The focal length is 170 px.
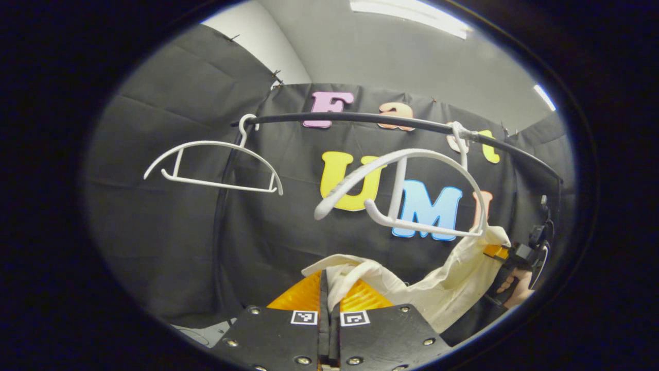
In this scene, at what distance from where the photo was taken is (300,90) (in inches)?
39.55

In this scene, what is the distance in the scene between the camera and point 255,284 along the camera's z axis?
0.812 metres

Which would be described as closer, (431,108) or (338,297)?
(338,297)

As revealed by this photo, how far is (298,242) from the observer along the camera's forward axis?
816 millimetres

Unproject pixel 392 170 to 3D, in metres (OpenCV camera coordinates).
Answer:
(0.334, -0.103, 0.824)

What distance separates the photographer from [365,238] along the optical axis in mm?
755

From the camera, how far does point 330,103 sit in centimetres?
95.9

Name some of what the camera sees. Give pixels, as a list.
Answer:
- black rail (391, 120)
- cream garment (437, 288)
- white hanger (406, 196)

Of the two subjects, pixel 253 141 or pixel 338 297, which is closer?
pixel 338 297

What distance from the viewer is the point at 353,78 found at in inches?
72.30

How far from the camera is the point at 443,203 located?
28.41 inches

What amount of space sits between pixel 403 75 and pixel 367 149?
67.87 inches

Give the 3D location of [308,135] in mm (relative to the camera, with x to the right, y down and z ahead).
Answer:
(-127, -354, 946)

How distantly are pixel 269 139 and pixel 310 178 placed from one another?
41.5 centimetres

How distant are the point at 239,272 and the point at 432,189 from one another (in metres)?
1.311

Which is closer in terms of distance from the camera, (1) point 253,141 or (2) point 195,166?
(2) point 195,166

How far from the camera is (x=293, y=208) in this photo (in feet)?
2.836

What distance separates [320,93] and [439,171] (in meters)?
0.963
